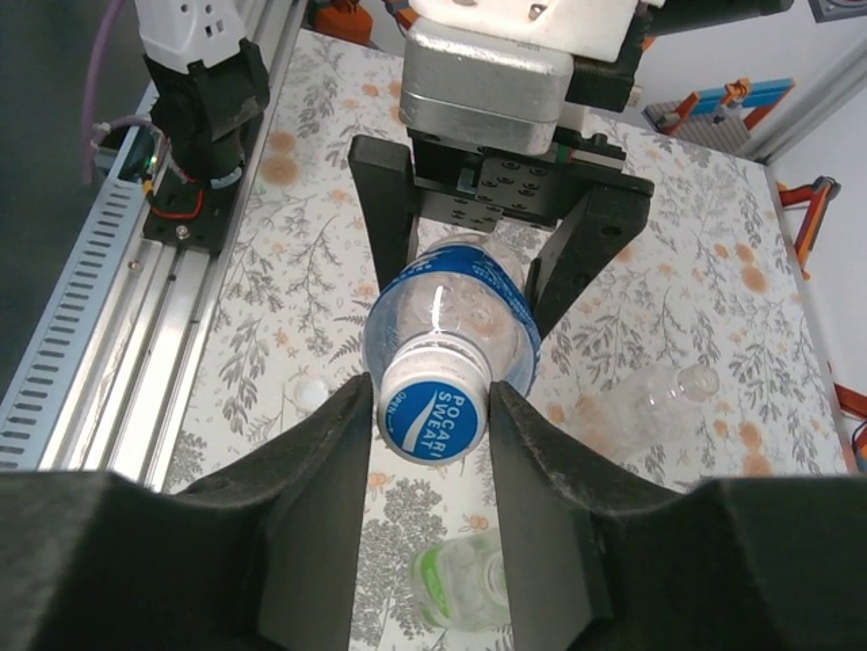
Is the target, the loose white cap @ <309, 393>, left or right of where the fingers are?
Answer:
Left, judging by the image.
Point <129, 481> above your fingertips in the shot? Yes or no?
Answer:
No.
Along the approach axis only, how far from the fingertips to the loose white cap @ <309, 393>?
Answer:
Around 17.6 cm forward.
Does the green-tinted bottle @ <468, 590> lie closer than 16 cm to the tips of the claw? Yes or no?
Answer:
no
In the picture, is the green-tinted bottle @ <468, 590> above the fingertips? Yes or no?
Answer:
No.
